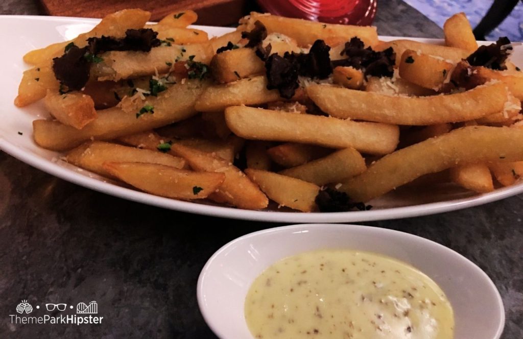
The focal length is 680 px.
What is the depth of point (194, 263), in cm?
29.2
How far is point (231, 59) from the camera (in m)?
0.288
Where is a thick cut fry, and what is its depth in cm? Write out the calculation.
Position in the image: (410, 105)
Edge pixels: (314, 102), (504, 104)
Span in the image = sqrt((504 - 314)**2 + (104 - 102)**2) = 190 px
True span ~ 8.0 cm
Distance = focal length * true span / span in the image = 680 * 8.0 / 190 = 28.6 cm
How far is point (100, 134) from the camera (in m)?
0.294
